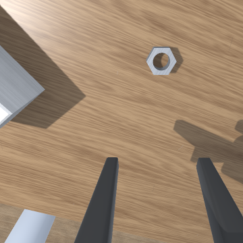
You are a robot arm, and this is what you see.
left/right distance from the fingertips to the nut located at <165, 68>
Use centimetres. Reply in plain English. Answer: That's 0.9 centimeters right.
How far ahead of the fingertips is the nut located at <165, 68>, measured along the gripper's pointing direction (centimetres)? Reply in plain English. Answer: Still 7.0 centimeters.
